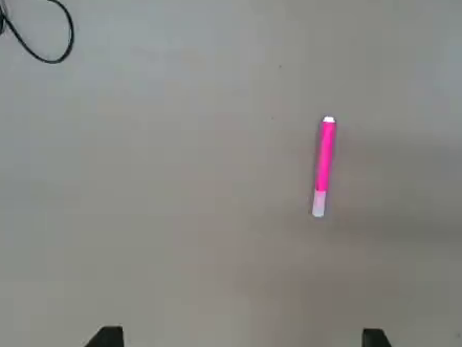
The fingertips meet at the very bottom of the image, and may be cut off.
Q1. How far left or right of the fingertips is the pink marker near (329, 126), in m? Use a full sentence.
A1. Lining my fingers up with the pink marker near (329, 126) takes a sideways move of 0.081 m to the right.

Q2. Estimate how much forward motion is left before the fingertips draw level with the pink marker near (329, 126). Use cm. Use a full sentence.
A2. In the gripper's forward direction, the gap from the tips to the pink marker near (329, 126) measures 37.9 cm.

